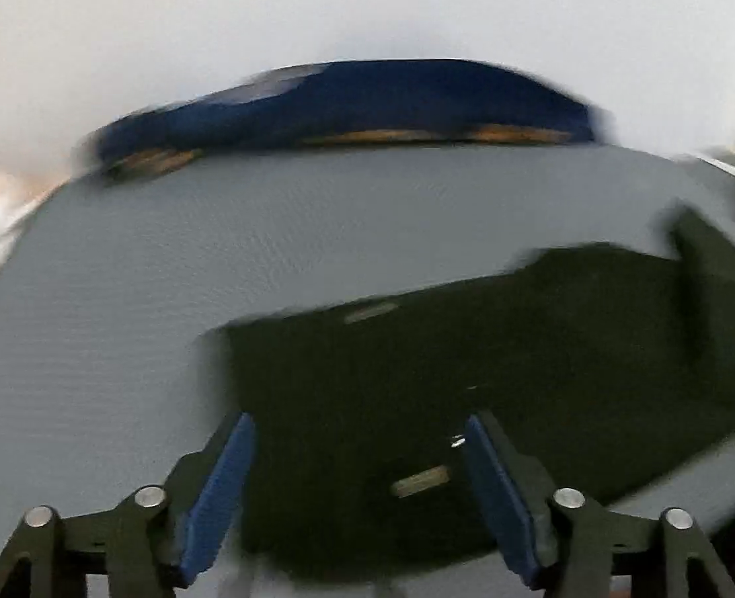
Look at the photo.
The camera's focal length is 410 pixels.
the spot at pixel (335, 259) depth beyond the spot at pixel (201, 360) (inches):
3.3
estimated depth of the spot at pixel (556, 102) (inches):
22.4
the spot at pixel (634, 244) camera depth (inches):
16.6
camera proximity the spot at pixel (153, 499) vs the spot at pixel (533, 303):
spot at pixel (153, 499)
the spot at pixel (158, 274) depth estimate (inches):
13.9
